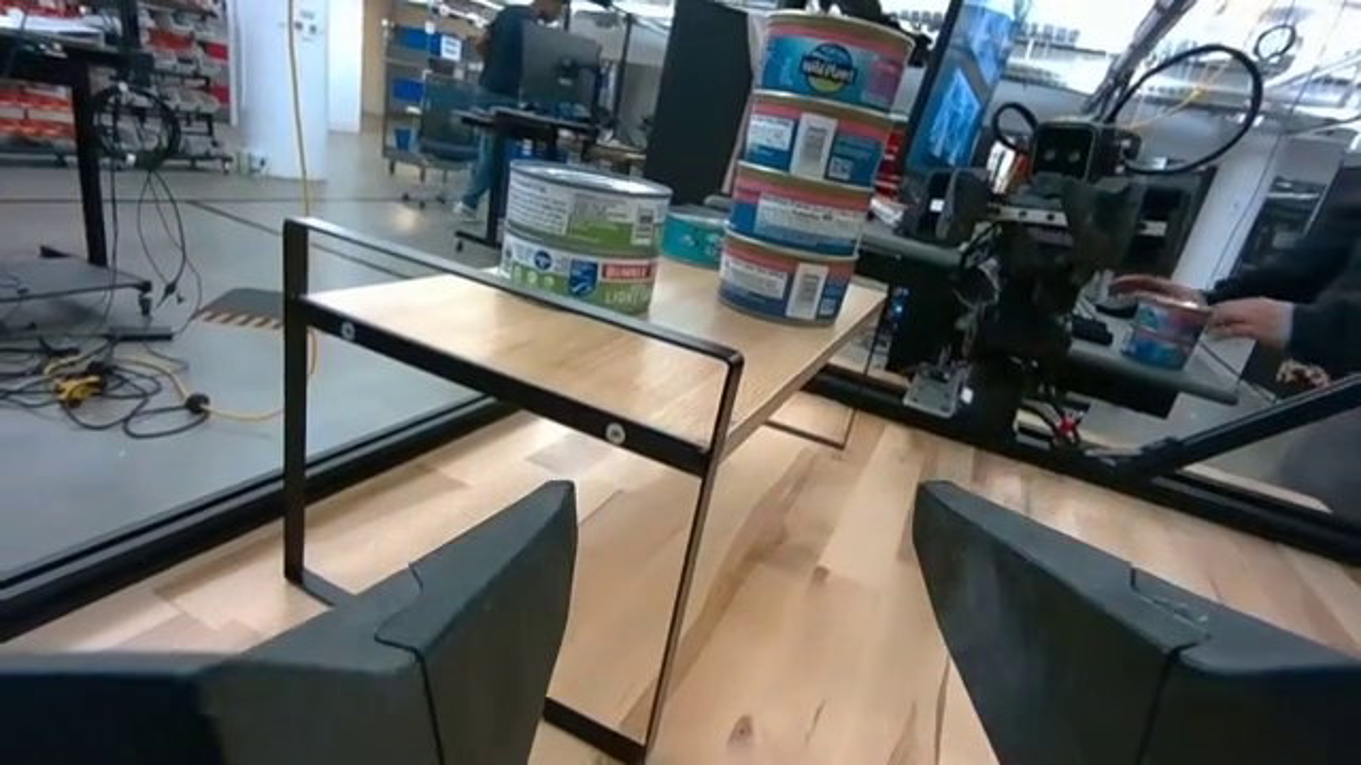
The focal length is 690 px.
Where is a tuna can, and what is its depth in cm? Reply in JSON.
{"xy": [834, 54], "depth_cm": 35.9}
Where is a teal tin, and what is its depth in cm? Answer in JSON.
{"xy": [692, 232], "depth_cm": 53.1}
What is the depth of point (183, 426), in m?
1.985
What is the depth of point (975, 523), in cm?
8.7
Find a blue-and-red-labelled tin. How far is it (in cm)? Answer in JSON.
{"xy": [781, 285], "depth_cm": 39.7}
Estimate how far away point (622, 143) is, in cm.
516.9
